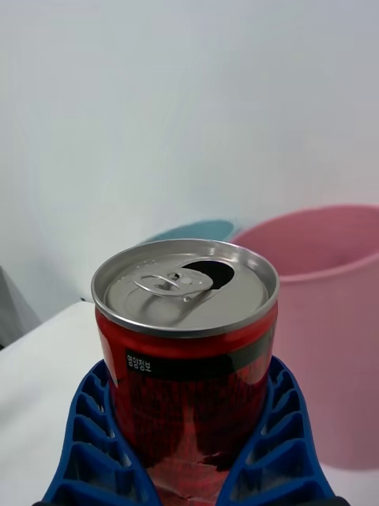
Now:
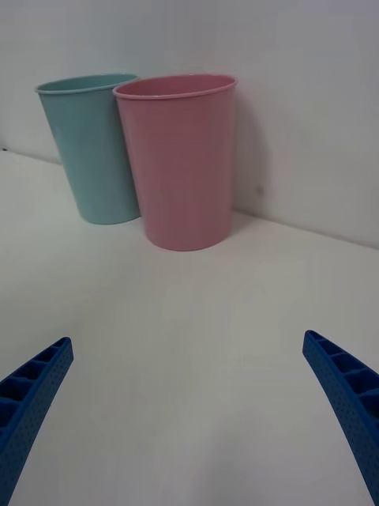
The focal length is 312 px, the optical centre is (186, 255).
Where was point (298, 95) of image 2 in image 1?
out of view
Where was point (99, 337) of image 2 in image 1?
out of view
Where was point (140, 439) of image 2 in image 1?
out of view
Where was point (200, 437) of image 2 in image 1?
out of view
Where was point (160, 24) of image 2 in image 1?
[257, 167]
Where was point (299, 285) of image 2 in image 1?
out of view
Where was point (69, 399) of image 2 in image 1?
out of view
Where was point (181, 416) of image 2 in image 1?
out of view
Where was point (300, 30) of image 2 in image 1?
out of view
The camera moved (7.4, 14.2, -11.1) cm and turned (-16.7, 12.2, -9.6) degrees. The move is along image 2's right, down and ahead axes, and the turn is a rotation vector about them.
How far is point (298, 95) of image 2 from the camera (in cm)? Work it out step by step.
Same point in image 1: out of view, so can't triangulate
Depth by eye ≈ 41.1 cm
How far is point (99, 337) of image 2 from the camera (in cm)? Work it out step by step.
Same point in image 1: out of view, so can't triangulate
Depth by eye ≈ 35.8 cm
